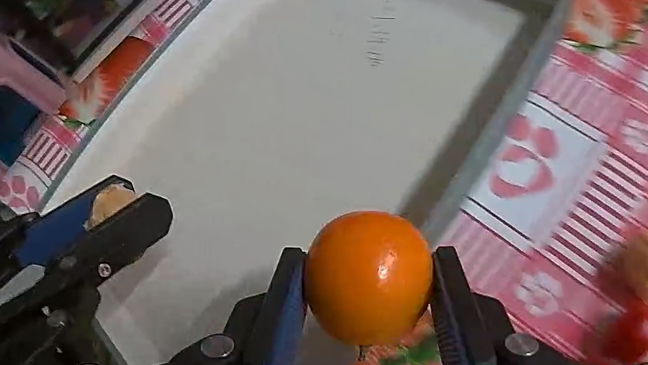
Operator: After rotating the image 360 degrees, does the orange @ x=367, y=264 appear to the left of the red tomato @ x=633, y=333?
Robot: yes
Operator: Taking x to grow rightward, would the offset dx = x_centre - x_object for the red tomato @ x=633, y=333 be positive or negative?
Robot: negative
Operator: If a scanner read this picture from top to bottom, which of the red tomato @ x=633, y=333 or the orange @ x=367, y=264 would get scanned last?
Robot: the red tomato
